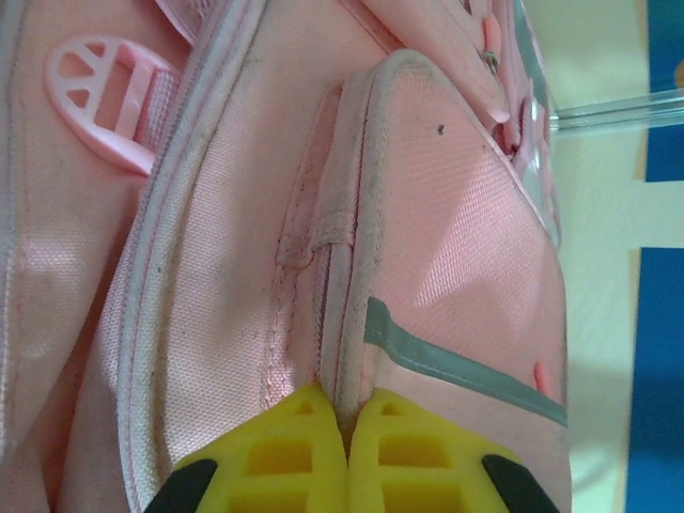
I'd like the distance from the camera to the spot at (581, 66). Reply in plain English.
Maybe 63.9 centimeters.
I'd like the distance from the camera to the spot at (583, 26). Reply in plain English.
Maybe 56.5 centimeters.
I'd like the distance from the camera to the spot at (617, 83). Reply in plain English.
Maybe 66.2 centimeters.
